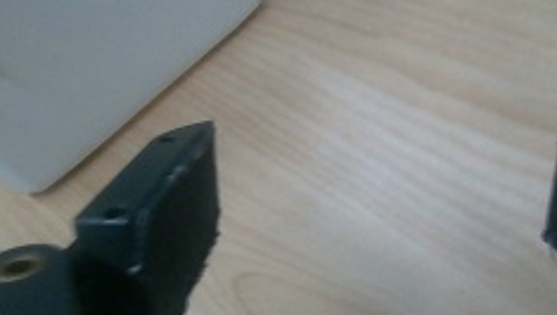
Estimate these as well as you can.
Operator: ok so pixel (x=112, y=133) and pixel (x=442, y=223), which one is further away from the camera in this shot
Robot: pixel (x=112, y=133)
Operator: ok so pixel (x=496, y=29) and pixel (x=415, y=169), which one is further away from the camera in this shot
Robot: pixel (x=496, y=29)
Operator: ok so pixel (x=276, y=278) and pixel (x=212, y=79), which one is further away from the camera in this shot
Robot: pixel (x=212, y=79)
